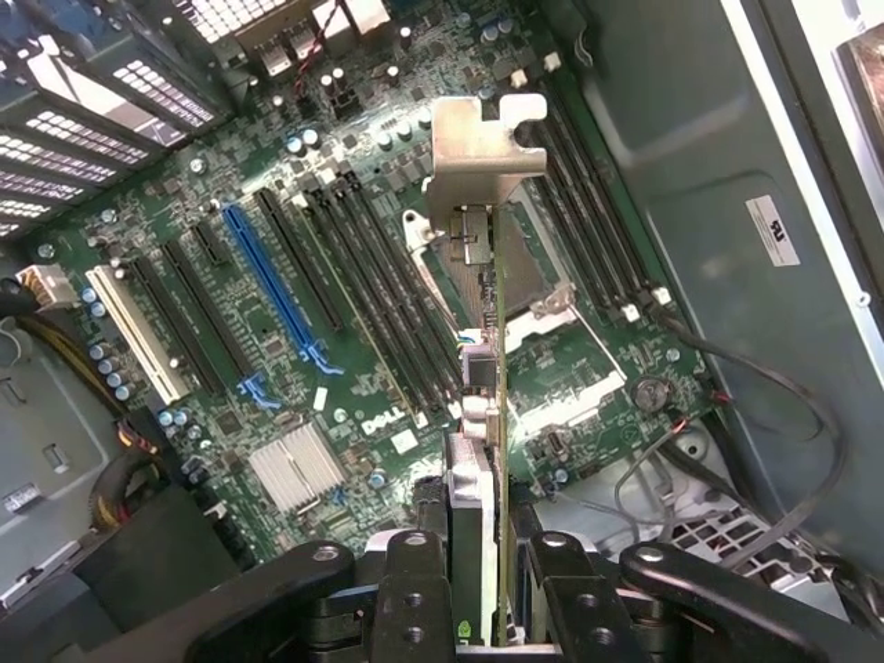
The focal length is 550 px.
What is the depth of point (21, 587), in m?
0.214
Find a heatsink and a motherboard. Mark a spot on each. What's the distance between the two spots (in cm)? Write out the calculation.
Heatsink: pixel (296, 468), depth ≈ 32.0 cm
Motherboard: pixel (274, 297), depth ≈ 31.0 cm
Offset in the image plane ≈ 10.1 cm
Depth offset = 32.0 − 31.0 = 1.0 cm
Distance = √(offset in the image plane² + depth offset²) = √(10.1² + 1.0²) = 10.1 cm
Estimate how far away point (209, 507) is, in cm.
32.9
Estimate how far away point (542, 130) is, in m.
0.308
